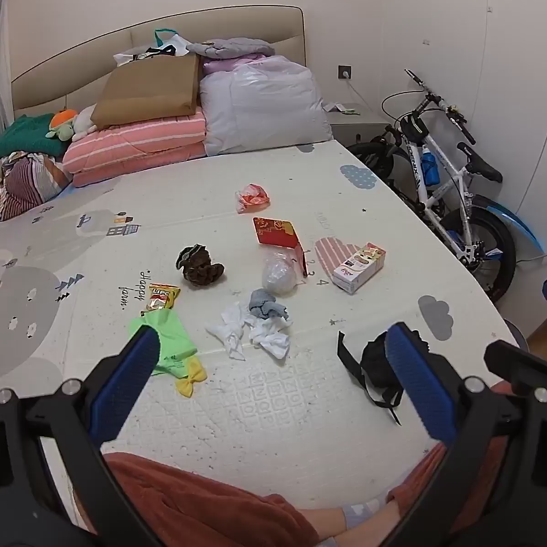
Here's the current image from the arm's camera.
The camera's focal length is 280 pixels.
Give the pixel coordinates of the patterned play mat. Answer: x=188, y=410
At which pixel can you see the small carton, and how far away, in inches? Answer: x=360, y=268, 21.2 inches
Find a yellow snack wrapper and give the pixel. Answer: x=162, y=296
Distance of the grey sock at x=267, y=305 from the lens? (in inches) Answer: About 19.1 inches
